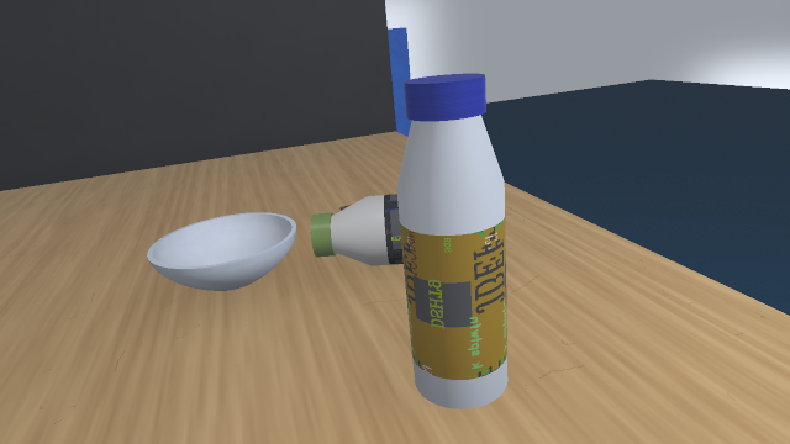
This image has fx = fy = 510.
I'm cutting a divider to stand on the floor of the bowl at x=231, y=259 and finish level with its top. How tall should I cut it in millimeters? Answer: about 29 millimetres
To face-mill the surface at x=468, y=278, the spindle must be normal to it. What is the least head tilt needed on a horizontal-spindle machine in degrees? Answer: about 0°
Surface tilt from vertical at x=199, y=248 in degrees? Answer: about 44°
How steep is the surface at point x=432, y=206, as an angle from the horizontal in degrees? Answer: about 89°
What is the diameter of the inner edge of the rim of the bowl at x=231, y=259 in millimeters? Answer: about 91 millimetres
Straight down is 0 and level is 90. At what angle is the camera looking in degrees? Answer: about 70°
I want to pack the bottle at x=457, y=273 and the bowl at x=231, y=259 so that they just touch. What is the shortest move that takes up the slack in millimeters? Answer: about 121 millimetres
